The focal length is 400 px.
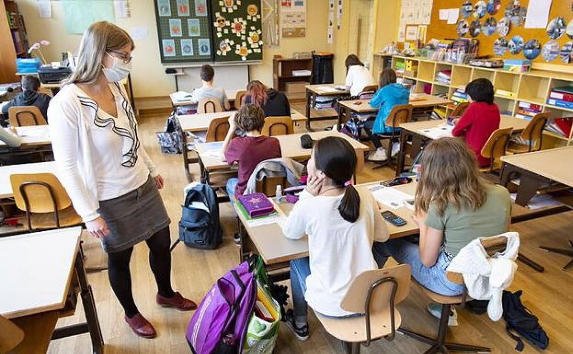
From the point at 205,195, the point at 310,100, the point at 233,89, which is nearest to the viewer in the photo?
the point at 205,195

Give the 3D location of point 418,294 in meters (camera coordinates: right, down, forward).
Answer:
(0.85, 0.76, 2.56)

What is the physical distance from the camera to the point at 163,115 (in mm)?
7559

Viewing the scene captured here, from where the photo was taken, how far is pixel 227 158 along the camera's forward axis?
9.10 ft

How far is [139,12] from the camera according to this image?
707 centimetres

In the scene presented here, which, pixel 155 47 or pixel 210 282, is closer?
pixel 210 282

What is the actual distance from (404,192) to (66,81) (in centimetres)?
181

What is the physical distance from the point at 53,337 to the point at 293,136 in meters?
2.39

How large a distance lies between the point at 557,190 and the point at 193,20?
21.3ft

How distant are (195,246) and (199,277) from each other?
1.23 ft

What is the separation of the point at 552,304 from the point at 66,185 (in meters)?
2.80

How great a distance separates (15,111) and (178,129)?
1709 millimetres

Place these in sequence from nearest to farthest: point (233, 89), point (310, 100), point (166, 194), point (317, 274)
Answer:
point (317, 274) < point (166, 194) < point (310, 100) < point (233, 89)

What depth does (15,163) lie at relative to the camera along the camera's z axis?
3.57 meters

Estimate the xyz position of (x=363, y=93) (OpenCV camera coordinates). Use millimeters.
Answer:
(1047, -1134, 5402)

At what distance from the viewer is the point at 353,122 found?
500 centimetres

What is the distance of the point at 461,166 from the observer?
1.70 metres

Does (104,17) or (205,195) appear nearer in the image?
(205,195)

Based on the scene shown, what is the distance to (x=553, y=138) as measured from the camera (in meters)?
4.71

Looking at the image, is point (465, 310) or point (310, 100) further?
point (310, 100)

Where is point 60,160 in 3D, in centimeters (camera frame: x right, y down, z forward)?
(-88, -7, 155)

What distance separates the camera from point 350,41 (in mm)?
8000

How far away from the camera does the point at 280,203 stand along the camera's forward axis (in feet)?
7.27
